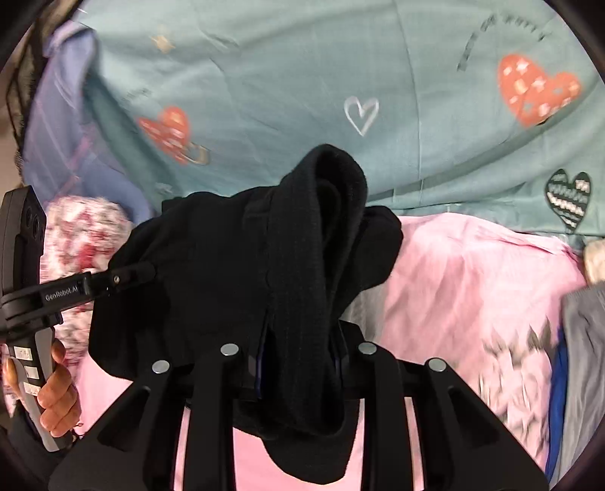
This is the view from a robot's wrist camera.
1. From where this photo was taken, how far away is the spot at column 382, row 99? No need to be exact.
About 22 cm.
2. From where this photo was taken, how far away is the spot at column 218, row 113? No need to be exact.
About 28 cm.
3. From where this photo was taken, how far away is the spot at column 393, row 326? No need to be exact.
About 25 cm.
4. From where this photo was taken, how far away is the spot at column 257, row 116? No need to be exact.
About 28 cm.
